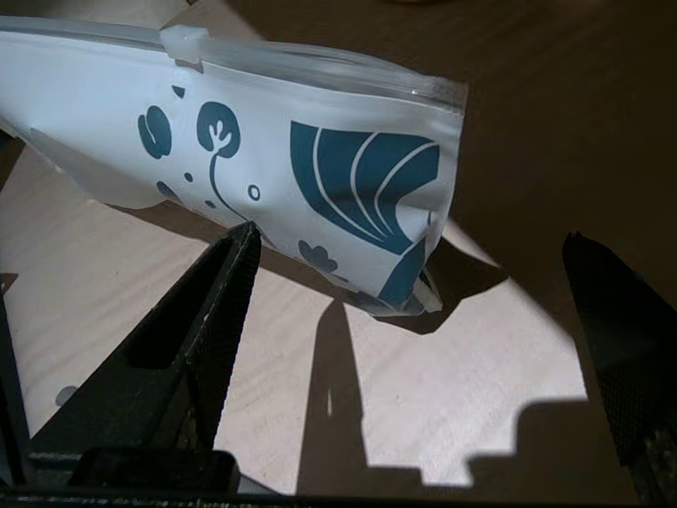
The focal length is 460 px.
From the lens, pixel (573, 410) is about 0.128 m away.
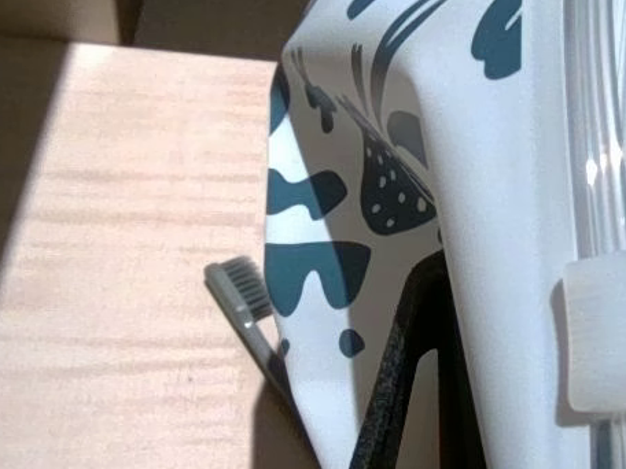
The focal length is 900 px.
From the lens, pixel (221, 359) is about 0.286 m away.
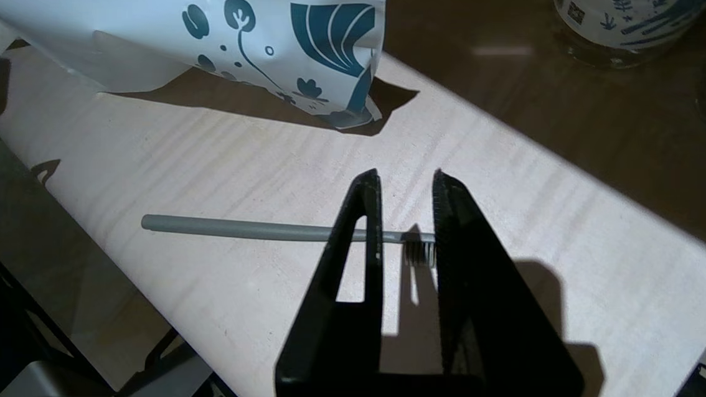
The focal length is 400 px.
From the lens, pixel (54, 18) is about 0.201 m away.
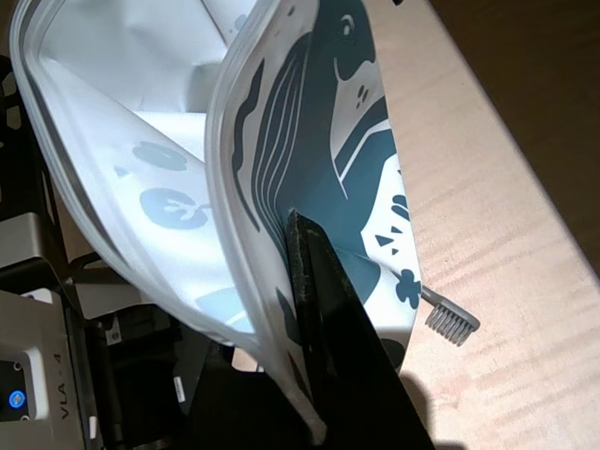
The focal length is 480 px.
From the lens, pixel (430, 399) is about 0.254 m away.
